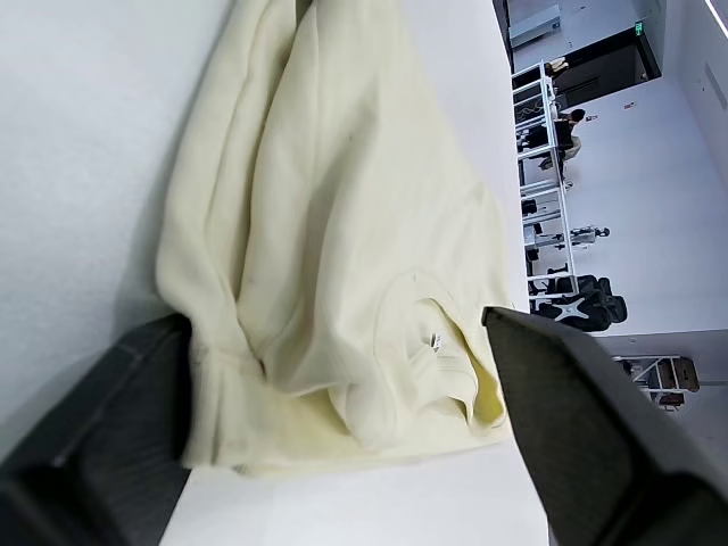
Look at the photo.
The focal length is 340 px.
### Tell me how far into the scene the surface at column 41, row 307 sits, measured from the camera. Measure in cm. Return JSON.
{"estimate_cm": 6.7}

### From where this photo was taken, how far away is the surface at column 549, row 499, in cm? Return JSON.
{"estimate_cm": 7.4}

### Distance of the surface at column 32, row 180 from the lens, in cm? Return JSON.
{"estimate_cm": 6.7}

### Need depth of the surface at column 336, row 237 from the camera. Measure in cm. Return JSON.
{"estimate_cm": 9.6}

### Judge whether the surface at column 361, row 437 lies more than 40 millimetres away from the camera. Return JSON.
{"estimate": true}

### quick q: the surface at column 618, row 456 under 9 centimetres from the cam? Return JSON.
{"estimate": true}

